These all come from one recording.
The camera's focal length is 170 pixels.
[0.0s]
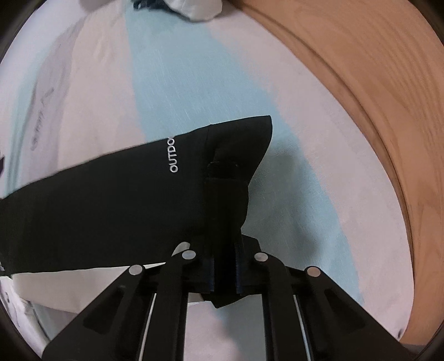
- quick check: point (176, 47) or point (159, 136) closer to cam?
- It looks like point (159, 136) is nearer.
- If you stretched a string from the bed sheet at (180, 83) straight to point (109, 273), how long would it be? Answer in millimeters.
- It's about 247 millimeters.
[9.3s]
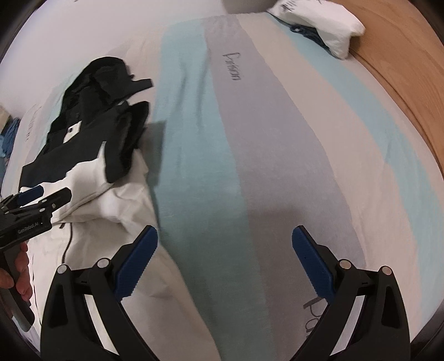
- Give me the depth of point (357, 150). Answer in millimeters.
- 237 millimeters.
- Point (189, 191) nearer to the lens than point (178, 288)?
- no
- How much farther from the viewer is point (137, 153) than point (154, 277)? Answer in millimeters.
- Point (137, 153) is 90 millimeters farther back.
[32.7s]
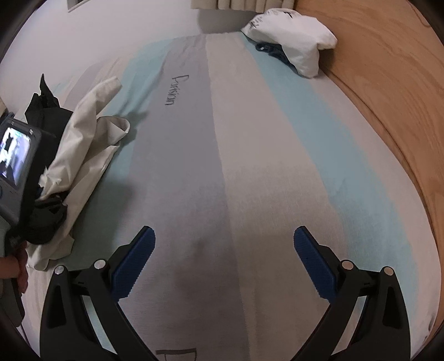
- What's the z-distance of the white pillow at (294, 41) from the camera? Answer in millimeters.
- 339 millimeters or so.
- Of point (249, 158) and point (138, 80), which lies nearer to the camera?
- Point (249, 158) is nearer.
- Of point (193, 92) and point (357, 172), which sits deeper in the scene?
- Point (193, 92) sits farther back.
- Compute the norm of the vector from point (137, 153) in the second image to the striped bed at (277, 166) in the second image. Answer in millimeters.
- approx 213 millimeters
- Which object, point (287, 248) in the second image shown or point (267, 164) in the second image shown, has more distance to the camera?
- Point (267, 164) in the second image shown, by depth.
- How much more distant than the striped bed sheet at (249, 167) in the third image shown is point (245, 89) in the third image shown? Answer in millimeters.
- by 120 millimeters
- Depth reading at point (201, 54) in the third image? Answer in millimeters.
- It's 453 millimeters away.
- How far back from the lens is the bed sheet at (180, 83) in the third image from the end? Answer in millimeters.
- Its depth is about 198 millimeters.
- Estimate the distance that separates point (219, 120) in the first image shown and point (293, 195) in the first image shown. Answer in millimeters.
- Looks like 113 millimeters.
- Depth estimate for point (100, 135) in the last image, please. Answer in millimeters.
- Looks like 251 millimeters.
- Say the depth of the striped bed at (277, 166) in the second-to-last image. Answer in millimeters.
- That's 239 millimeters.
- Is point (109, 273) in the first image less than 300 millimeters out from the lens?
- yes
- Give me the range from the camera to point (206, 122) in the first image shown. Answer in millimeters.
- It's roughly 182 millimeters from the lens.
